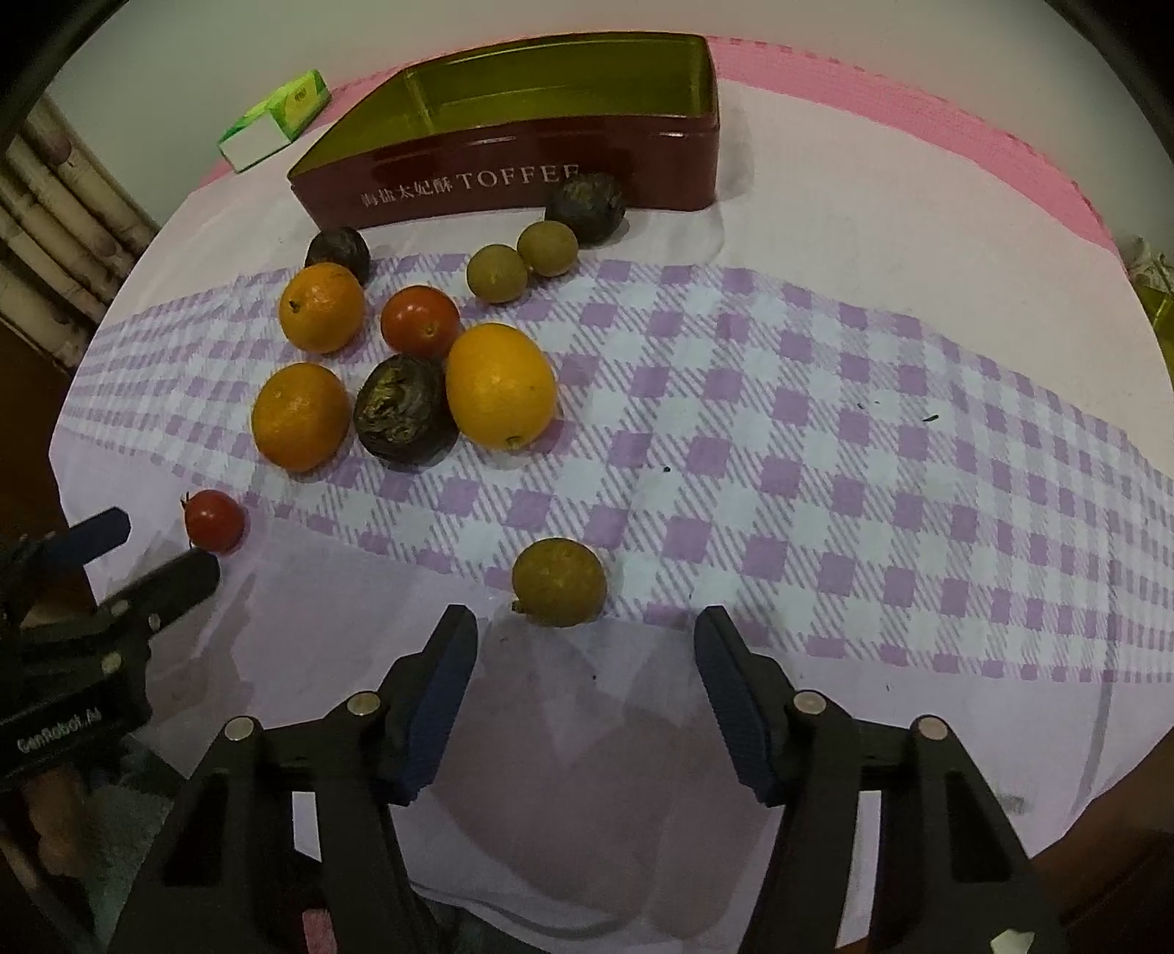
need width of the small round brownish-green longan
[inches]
1.0 inches
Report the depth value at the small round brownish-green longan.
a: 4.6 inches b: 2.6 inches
a
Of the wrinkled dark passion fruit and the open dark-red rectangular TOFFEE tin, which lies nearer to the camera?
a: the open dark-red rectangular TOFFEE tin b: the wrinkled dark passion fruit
b
